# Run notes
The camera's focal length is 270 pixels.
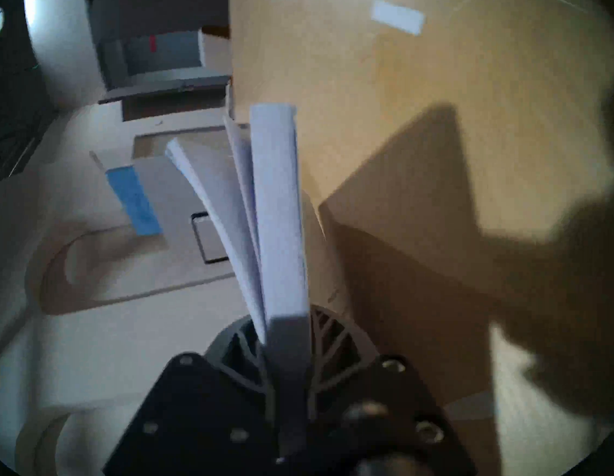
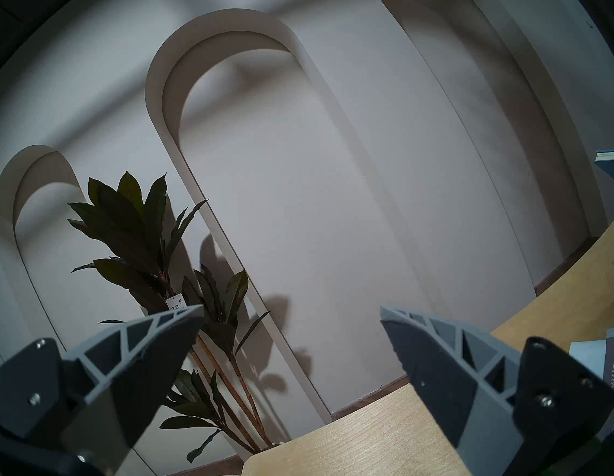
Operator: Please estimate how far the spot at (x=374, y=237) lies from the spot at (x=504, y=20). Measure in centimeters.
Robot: 158.5
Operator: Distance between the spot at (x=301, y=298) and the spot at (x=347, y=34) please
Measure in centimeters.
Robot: 133.7
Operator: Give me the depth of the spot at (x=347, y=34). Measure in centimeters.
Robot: 115.4
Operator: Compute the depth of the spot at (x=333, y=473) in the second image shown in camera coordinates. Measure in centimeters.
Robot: 30.2
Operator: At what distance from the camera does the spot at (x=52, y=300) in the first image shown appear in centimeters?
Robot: 142.7
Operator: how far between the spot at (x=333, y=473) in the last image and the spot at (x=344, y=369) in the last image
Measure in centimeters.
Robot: 121.3
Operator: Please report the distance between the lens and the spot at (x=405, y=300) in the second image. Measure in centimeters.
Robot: 141.4
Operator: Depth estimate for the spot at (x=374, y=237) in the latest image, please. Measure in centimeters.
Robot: 139.1
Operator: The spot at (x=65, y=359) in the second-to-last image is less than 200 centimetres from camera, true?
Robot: Yep.
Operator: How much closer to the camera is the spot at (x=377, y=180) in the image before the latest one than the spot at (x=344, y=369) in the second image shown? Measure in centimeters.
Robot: 124.9
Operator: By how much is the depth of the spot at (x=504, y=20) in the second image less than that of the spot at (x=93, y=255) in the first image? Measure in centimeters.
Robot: 45.0
